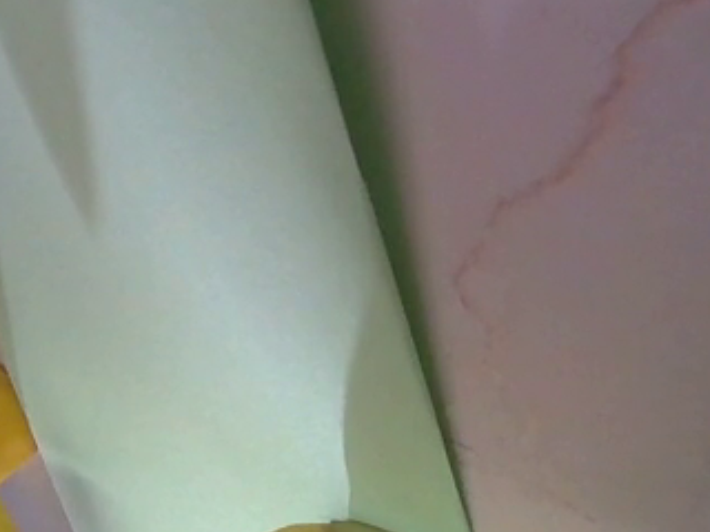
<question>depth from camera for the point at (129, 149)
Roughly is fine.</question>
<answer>Approximately 89 mm.</answer>
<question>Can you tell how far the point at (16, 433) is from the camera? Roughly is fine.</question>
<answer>Approximately 157 mm.</answer>
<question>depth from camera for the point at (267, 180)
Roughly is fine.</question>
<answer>Approximately 74 mm.</answer>
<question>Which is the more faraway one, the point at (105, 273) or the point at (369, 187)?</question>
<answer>The point at (105, 273).</answer>
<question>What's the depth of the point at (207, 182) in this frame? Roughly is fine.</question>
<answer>Approximately 81 mm.</answer>
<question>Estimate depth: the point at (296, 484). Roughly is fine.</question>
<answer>Approximately 93 mm.</answer>
